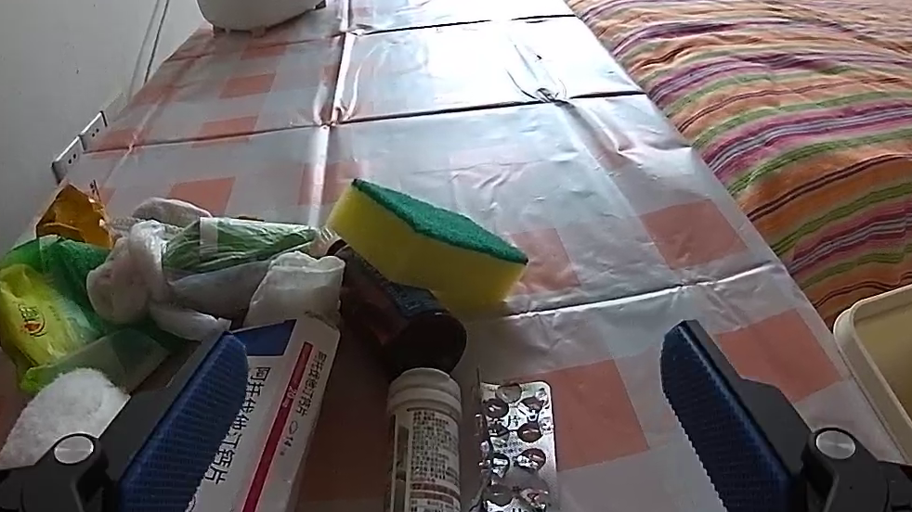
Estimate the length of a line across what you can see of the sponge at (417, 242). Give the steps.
True size: about 10.3 cm
Opposite edges: (336, 203), (512, 289)
Apparent size = sqrt((512 - 336)^2 + (289 - 203)^2) = 196 px
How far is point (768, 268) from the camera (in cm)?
30.5
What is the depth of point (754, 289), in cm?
29.4
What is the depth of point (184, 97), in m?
0.575
